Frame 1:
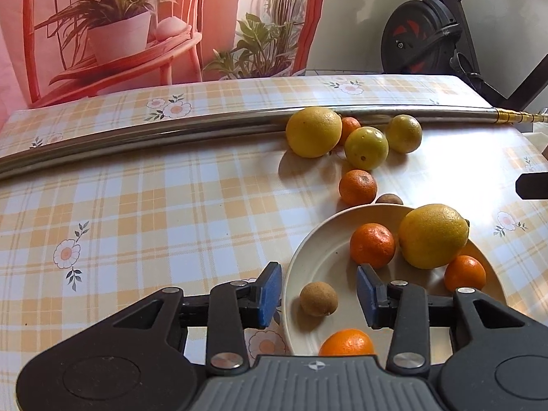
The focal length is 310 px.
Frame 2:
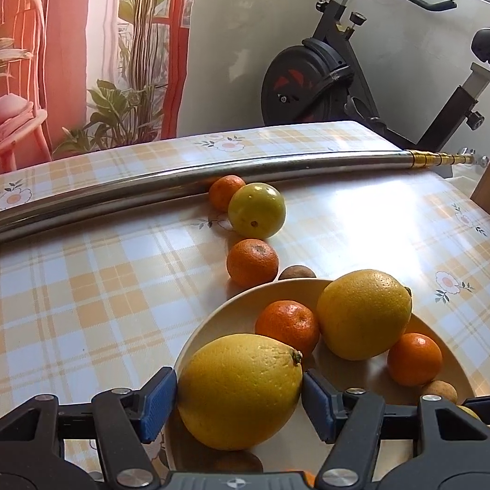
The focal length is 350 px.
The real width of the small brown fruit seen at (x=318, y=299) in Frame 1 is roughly 3 cm.
